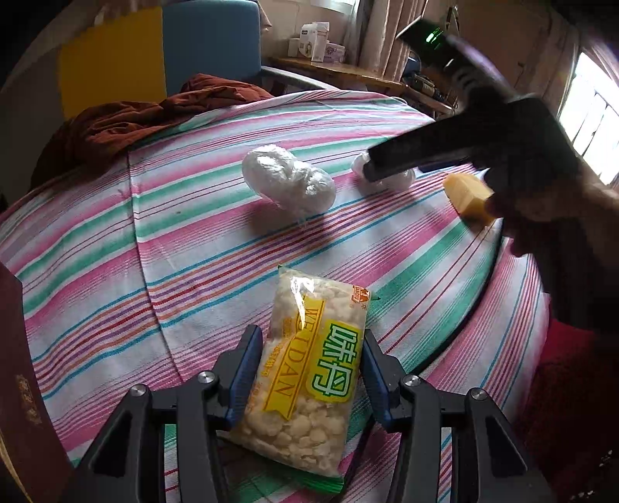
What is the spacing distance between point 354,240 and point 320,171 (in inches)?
2.30

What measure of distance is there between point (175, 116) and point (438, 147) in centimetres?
32.6

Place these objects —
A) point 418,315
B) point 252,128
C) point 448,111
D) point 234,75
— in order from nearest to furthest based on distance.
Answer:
point 418,315, point 252,128, point 234,75, point 448,111

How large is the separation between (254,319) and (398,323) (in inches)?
3.47

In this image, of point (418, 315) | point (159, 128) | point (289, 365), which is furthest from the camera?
point (159, 128)

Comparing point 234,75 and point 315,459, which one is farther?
point 234,75

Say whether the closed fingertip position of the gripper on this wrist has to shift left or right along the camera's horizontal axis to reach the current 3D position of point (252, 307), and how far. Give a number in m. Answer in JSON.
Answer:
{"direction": "left", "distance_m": 0.032}

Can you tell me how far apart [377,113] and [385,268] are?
43.0 centimetres

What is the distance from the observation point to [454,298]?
0.524 ft

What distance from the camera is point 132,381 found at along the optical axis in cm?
9.2

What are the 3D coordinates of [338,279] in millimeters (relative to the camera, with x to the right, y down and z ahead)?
(20, 6, 155)

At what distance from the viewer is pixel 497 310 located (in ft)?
0.520

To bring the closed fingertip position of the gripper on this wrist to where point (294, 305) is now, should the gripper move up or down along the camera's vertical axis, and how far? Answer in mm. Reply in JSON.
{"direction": "up", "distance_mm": 18}

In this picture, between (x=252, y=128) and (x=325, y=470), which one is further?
(x=252, y=128)

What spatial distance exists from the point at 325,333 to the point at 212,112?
34.7cm

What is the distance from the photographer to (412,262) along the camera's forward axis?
176 mm

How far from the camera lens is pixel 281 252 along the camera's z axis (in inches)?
6.31

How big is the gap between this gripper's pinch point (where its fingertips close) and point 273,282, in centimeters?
3.8

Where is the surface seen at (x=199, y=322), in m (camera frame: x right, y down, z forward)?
(-0.061, 0.029, 0.121)

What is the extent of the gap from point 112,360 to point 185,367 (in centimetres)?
5.0

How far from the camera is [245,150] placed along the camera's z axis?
0.238 metres

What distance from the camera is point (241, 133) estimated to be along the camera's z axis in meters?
0.262

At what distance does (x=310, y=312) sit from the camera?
10.9 cm

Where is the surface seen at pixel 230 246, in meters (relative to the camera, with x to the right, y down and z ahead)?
(-0.053, -0.017, 0.157)

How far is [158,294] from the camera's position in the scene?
0.411 ft

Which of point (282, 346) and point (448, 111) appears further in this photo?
point (448, 111)

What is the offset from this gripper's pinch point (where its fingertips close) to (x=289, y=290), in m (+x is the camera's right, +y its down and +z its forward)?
(-0.009, -0.025, -0.015)
